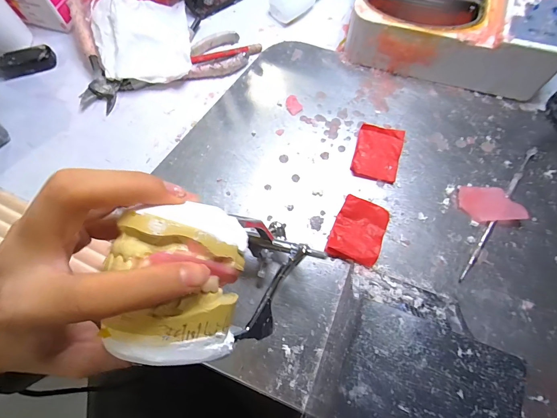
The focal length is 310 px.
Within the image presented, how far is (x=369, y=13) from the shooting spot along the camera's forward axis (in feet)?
0.93

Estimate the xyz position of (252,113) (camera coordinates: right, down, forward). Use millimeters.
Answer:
(-25, -94, 306)

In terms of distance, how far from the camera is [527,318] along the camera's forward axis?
0.785 feet

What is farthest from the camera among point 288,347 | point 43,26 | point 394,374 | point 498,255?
point 43,26

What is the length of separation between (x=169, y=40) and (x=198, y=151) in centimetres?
12.2

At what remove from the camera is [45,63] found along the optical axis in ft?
1.08

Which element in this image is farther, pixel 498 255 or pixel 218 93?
pixel 218 93

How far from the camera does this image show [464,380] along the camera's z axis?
0.15m

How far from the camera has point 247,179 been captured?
28.2 centimetres

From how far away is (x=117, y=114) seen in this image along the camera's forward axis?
1.032 ft

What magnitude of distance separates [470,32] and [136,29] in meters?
0.31

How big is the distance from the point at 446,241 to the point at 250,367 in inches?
7.34

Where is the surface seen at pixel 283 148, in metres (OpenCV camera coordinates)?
(0.004, -0.056, 0.292)

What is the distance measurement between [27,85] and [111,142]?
12.5 cm

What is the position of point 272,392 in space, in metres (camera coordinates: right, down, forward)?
(-0.004, 0.132, 0.223)

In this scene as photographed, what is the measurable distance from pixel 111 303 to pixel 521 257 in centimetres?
29.6

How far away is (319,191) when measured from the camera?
275mm

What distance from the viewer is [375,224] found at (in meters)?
0.26

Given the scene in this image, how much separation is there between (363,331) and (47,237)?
0.500 feet

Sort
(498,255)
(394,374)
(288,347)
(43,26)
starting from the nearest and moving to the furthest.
(394,374), (288,347), (498,255), (43,26)

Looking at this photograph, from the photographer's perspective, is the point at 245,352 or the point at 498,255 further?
the point at 498,255

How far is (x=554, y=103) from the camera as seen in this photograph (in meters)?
0.30
